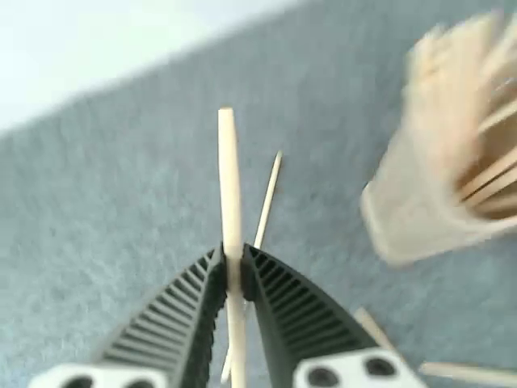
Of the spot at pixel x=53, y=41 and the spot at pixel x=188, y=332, the spot at pixel x=188, y=332 is higher.
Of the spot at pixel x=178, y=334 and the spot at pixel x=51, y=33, the spot at pixel x=178, y=334 is higher.
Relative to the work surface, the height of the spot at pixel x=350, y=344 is 0.239 m.
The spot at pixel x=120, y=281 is 0.000 m above the work surface.
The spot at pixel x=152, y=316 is 0.233 m above the work surface.
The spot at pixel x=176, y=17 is 0.040 m above the work surface.
